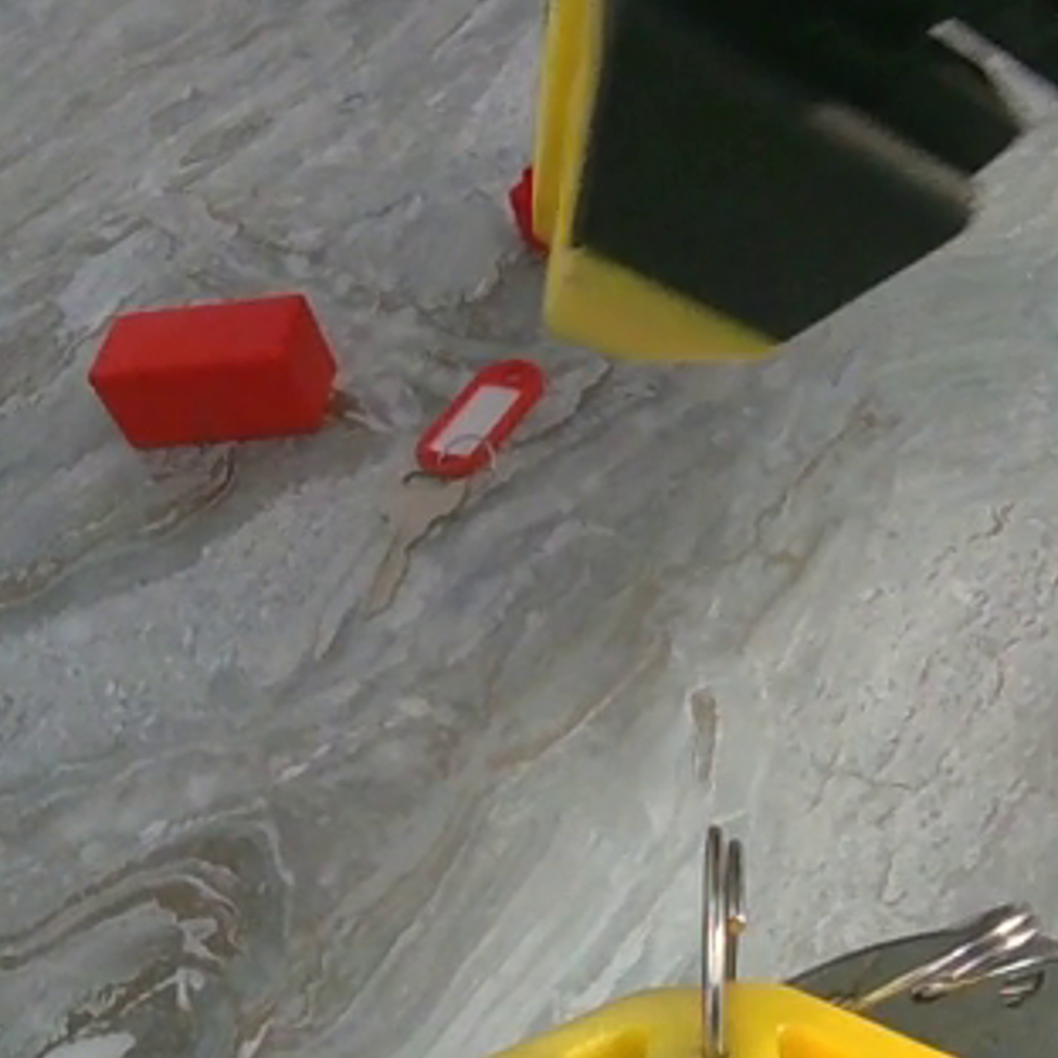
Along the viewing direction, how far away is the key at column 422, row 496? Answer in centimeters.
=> 36.5 cm from the camera.
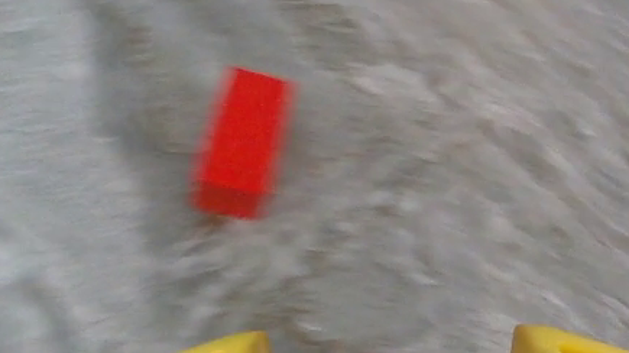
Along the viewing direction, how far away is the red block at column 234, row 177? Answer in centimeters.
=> 23.1 cm from the camera.
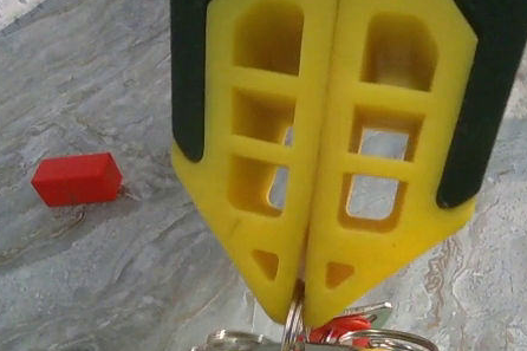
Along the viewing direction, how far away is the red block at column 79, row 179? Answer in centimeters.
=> 36.7 cm from the camera.
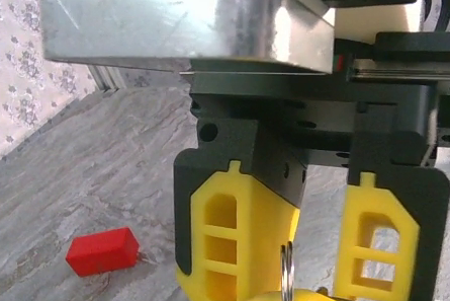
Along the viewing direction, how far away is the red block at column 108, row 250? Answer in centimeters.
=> 38.4 cm from the camera.
